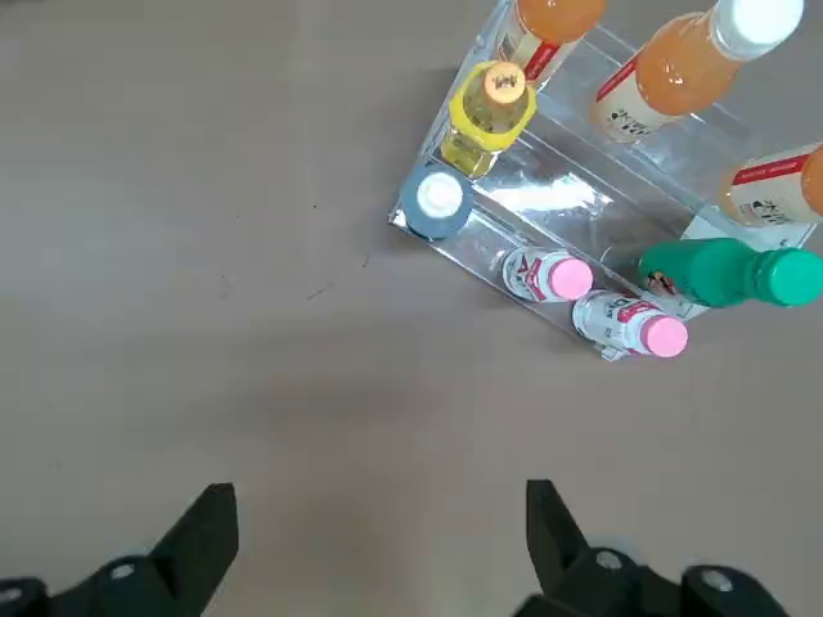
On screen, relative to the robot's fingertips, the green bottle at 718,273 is higher.
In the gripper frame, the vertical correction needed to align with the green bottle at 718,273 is 0.055 meters up.
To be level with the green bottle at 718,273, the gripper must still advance 0.288 meters.
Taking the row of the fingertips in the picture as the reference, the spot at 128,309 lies above it.
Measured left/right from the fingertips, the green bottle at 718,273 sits 0.275 meters to the right.
